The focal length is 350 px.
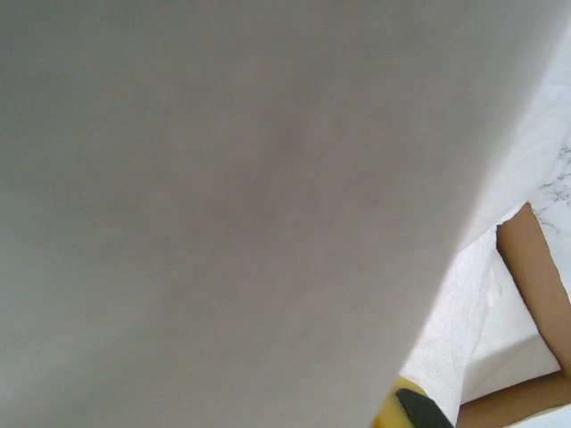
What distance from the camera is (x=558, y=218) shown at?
20.5cm

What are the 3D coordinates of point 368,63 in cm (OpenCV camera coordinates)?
(3.3, -6.0, 13.6)

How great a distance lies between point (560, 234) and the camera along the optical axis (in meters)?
0.206

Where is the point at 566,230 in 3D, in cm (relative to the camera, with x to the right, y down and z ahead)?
(16.6, 0.8, 20.5)

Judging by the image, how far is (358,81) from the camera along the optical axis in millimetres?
135

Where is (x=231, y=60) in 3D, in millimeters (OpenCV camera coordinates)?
(-18, -54, 119)

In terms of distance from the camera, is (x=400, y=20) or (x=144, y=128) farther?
(x=400, y=20)

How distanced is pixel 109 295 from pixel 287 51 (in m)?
0.101

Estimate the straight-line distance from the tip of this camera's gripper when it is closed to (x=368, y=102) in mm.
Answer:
97

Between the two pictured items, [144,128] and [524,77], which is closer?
[144,128]

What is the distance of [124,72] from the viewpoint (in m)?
0.111

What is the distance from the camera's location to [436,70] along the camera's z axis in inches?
5.59

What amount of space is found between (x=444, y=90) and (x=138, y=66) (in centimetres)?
11.5

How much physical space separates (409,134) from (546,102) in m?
0.051

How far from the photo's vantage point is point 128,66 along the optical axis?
0.366 feet

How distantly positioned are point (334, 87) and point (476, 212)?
69 mm

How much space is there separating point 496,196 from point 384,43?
2.86 inches

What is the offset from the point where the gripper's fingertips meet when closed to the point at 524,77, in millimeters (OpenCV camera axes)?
(92, -90, 42)

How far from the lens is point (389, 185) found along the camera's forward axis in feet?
0.440

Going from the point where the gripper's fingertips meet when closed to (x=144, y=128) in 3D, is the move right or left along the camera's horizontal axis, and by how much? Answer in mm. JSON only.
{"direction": "left", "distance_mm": 45}

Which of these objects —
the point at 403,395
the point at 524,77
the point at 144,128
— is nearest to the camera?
the point at 403,395

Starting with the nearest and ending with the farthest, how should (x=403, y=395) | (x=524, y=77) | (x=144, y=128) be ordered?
1. (x=403, y=395)
2. (x=144, y=128)
3. (x=524, y=77)

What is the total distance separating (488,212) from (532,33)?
7.7 centimetres

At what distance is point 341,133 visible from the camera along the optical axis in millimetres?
133

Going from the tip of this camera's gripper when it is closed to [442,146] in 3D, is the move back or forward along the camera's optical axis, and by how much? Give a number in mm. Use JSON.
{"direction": "forward", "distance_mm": 43}

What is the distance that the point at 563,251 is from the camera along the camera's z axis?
20.6cm
